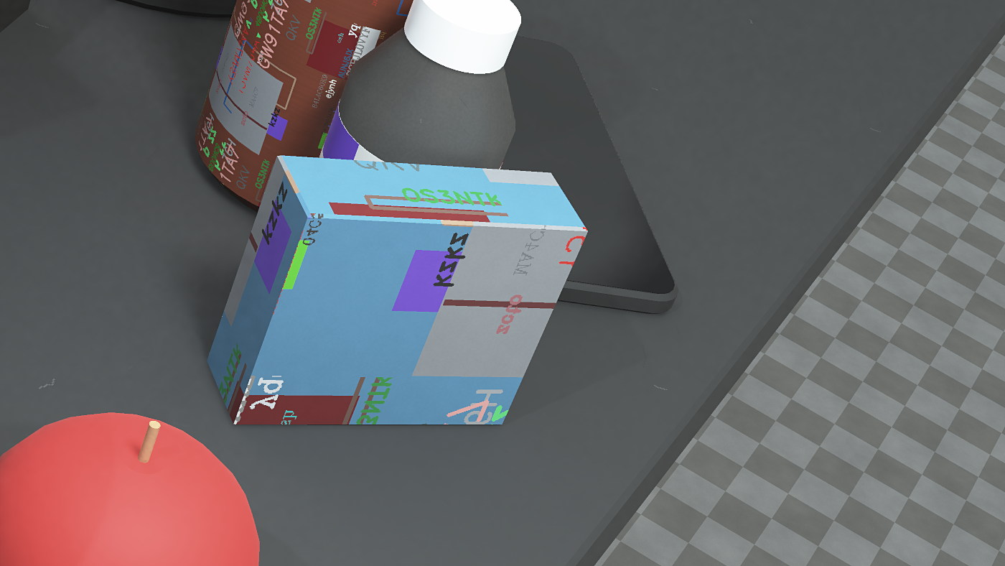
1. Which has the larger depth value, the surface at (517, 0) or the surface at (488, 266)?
surface at (517, 0)
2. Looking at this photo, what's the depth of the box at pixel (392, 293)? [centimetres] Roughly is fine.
60
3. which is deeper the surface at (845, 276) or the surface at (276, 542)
surface at (845, 276)
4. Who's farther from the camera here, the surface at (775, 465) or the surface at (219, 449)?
surface at (775, 465)
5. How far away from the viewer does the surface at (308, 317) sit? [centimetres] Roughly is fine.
60
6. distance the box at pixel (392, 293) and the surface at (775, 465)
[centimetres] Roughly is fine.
164
